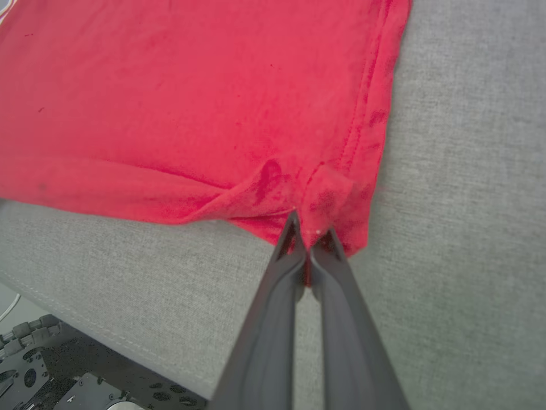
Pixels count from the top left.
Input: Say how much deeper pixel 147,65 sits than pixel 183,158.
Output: Something like 1.2 inches.
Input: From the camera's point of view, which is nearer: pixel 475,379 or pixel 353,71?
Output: Pixel 475,379 is nearer.
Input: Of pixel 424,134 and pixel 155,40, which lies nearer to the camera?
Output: That would be pixel 424,134.
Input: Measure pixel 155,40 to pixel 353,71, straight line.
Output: roughly 5.9 inches
